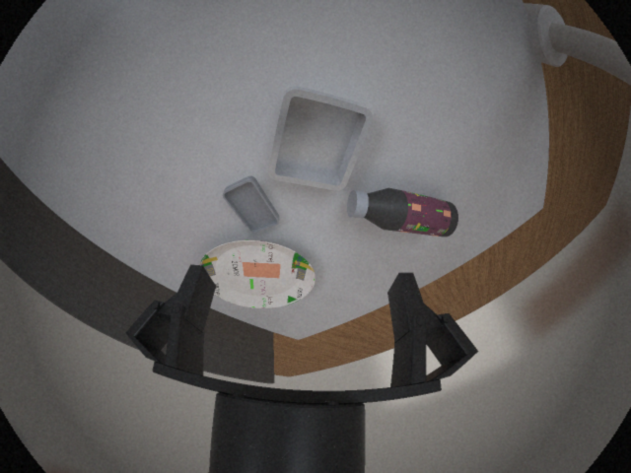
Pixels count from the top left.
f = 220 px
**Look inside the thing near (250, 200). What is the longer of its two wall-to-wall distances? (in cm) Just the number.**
6.6

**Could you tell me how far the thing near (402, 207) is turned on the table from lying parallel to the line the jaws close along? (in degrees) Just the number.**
12

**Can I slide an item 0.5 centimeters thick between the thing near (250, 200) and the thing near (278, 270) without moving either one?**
yes

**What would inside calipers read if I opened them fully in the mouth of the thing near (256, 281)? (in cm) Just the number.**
18.3

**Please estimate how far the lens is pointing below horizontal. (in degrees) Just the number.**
45

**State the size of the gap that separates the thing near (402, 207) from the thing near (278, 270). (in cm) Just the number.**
9.1

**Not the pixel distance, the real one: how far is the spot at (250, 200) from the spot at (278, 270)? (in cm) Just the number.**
13.5

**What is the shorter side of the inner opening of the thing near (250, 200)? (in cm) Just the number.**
3.8

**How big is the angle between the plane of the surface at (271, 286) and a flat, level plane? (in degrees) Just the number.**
0

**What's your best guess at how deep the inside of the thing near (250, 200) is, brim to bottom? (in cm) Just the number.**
0.8

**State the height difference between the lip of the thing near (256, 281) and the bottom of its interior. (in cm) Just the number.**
1.4

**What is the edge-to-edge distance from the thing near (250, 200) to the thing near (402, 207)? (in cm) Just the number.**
8.2

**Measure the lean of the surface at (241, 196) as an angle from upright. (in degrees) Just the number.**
90

